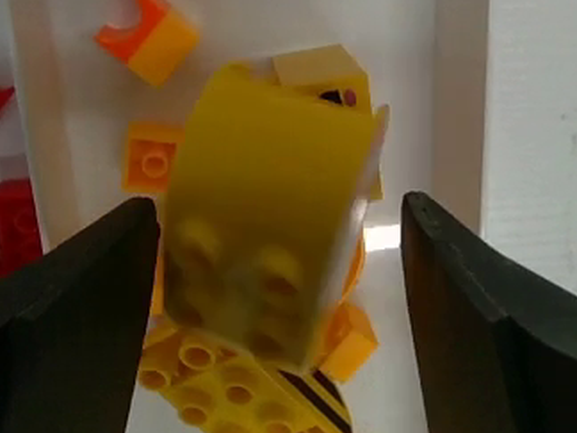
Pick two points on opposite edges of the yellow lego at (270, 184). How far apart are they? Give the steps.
Actual size ≈ 5.1 cm
Endpoints: (226, 341), (297, 92)
Apparent size = √((297 - 226)² + (341 - 92)²) = 259 px
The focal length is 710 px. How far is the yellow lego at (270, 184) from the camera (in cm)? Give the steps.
Distance from the camera = focal length · actual size / apparent size = 710 · 5.1 / 259 = 14.0 cm
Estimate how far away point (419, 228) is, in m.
0.127
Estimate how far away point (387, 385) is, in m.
0.225
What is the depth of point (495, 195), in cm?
21.0
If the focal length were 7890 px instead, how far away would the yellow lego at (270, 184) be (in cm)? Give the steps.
Distance from the camera = focal length · actual size / apparent size = 7890 · 5.1 / 259 = 155.4 cm
